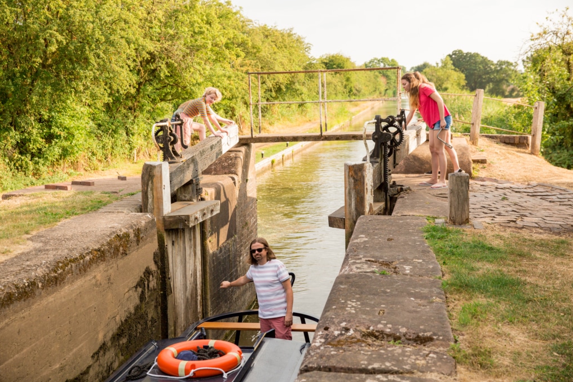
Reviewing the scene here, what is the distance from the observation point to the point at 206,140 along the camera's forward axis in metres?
9.28

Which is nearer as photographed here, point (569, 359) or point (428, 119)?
point (569, 359)

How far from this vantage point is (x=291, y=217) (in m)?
17.3

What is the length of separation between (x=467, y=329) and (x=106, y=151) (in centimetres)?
1474

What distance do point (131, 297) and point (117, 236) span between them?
2.60ft

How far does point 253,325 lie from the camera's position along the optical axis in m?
6.64

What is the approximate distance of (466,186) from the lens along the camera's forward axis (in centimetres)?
633

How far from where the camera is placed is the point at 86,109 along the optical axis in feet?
48.9

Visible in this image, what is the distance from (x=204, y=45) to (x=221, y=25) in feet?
29.1

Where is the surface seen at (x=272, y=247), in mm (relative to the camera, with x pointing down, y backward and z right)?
(1316, -14111, -334)

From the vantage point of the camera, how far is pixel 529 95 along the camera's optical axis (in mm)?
17494

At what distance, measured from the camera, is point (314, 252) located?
46.3 ft

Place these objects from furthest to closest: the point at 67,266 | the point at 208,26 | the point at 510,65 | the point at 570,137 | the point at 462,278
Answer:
the point at 510,65, the point at 208,26, the point at 570,137, the point at 67,266, the point at 462,278

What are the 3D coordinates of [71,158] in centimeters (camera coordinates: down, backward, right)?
(-81, -1487, -527)

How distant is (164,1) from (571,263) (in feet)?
51.7

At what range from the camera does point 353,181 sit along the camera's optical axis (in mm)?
7048

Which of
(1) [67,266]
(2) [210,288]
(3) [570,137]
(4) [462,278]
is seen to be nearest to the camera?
(4) [462,278]

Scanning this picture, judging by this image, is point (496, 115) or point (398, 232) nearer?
point (398, 232)

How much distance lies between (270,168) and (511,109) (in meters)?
10.0

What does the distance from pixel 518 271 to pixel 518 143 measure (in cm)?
1127

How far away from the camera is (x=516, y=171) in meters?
11.4

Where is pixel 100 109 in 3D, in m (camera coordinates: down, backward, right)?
(-2.30, -16.99, -5.21)
